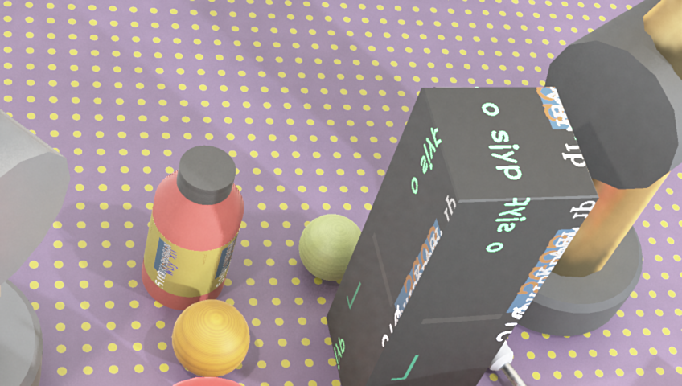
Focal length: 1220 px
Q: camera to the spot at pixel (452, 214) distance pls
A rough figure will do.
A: Roughly 54cm
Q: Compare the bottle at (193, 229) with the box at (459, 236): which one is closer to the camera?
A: The box
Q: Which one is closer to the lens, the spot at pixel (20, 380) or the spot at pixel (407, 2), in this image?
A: The spot at pixel (20, 380)
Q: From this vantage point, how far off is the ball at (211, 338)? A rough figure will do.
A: Roughly 65cm
